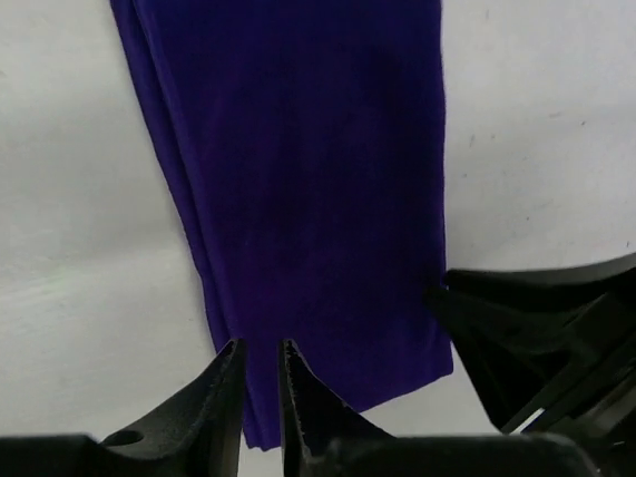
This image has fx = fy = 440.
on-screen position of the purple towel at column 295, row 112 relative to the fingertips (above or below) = Above
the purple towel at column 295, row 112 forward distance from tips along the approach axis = 116 millimeters
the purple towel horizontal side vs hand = Right
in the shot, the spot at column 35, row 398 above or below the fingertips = Below
